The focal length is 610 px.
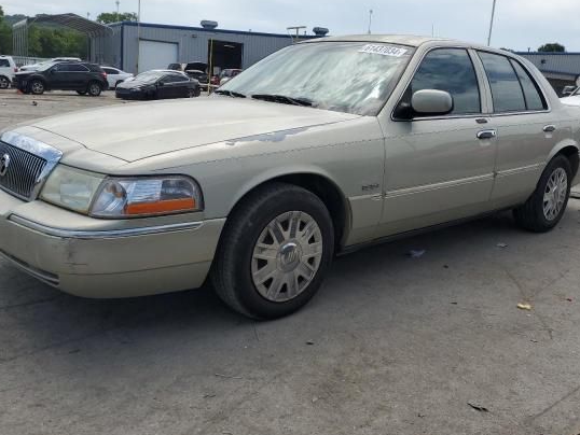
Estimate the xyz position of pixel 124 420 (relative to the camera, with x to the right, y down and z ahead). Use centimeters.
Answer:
(-68, 84, 256)

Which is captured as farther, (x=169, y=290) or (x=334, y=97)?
(x=334, y=97)

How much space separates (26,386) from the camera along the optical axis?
9.09 ft

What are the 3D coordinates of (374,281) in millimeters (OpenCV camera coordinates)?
(593, 450, 4311)

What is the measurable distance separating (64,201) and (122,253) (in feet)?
1.36

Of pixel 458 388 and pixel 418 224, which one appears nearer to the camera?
pixel 458 388

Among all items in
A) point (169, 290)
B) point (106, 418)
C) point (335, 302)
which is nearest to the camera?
point (106, 418)

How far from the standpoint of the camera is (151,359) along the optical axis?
10.1ft

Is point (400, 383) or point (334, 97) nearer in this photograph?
point (400, 383)

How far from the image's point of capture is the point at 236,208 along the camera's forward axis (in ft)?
10.6

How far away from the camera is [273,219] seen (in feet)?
10.9

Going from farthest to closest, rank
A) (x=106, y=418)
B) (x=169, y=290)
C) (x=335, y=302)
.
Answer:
(x=335, y=302), (x=169, y=290), (x=106, y=418)

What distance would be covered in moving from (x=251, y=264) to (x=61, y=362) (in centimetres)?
105

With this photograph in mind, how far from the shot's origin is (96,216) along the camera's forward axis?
2858mm

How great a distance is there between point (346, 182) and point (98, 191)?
4.77 feet

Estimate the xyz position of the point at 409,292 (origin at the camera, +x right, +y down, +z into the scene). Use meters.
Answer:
(0.80, 0.51, 4.15)

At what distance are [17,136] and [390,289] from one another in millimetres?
2526

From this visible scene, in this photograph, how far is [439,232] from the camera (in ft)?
18.6

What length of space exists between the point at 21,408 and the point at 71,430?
291mm

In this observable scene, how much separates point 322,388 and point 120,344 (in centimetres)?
110

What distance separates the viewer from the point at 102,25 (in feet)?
151

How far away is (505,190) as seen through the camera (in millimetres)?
4981

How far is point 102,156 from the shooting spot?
301cm
